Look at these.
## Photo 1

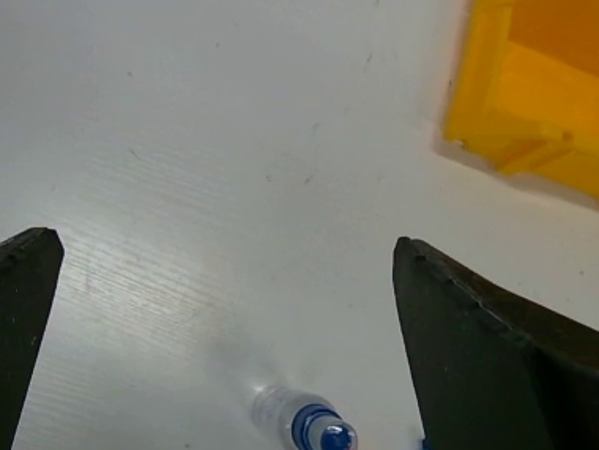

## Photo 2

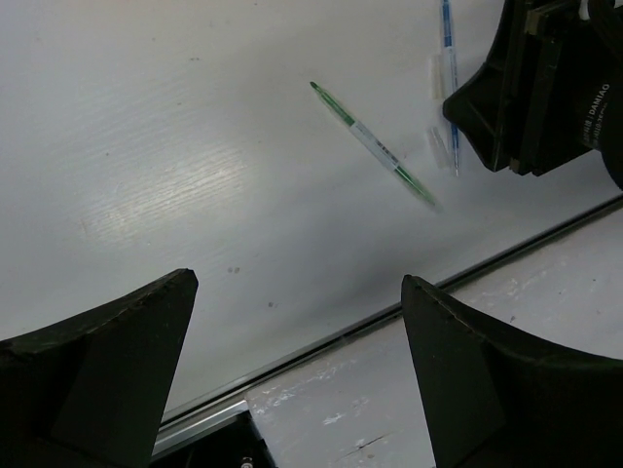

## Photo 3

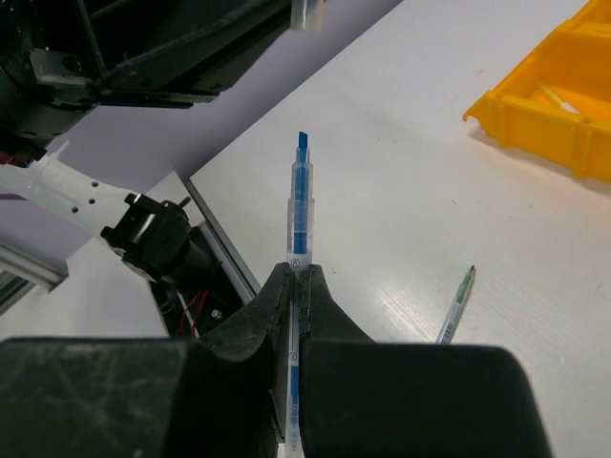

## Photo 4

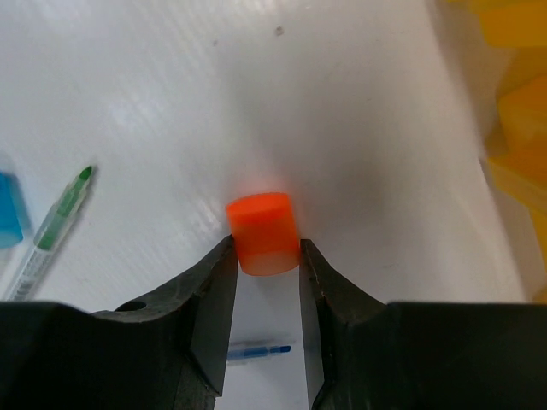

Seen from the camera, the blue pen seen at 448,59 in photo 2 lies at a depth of 30.3cm.
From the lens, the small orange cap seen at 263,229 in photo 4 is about 13.9cm away.
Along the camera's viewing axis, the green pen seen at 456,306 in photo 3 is 35.9cm out.
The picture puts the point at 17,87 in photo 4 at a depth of 12.3cm.
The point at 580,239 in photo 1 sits 45.9cm from the camera.
